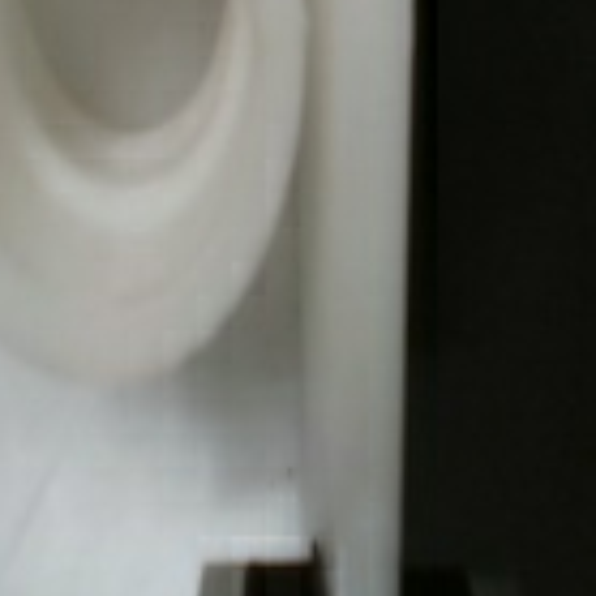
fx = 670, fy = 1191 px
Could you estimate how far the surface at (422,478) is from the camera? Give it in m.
around 0.102 m
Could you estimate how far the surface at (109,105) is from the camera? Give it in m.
around 0.077 m
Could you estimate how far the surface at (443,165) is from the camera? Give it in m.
around 0.091 m
